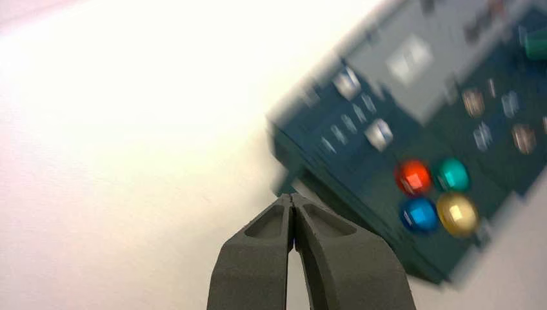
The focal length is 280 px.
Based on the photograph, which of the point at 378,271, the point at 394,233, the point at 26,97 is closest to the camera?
the point at 378,271

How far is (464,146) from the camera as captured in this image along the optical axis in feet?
0.894

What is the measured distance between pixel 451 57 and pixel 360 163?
0.162 meters

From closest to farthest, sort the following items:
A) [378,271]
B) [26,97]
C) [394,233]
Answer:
[378,271] < [394,233] < [26,97]

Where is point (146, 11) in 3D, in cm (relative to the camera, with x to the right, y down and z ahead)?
(-16.1, -18.5, 35.3)

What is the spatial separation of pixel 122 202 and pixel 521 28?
1.533ft

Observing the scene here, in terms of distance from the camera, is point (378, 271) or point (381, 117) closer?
point (378, 271)

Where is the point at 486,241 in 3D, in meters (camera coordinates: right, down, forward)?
(0.190, 0.075, 0.245)

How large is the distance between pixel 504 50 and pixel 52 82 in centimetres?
51.2

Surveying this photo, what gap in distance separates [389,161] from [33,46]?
1.440 ft

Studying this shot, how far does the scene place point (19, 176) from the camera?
0.290 m

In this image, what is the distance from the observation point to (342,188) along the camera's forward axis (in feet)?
0.871

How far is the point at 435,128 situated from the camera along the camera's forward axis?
11.00 inches

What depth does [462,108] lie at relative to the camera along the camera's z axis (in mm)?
284

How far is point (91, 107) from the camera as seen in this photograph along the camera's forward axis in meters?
0.314

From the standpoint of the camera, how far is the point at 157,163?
0.292m

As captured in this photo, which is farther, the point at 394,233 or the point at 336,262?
the point at 394,233

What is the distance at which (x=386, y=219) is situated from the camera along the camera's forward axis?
10.04 inches

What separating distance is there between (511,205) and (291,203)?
0.249 meters

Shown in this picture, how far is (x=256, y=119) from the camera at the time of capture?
0.310 metres

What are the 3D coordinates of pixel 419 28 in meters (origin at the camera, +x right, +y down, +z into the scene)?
(0.167, -0.146, 0.315)

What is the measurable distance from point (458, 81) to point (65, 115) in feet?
1.414

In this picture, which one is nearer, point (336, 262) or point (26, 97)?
point (336, 262)
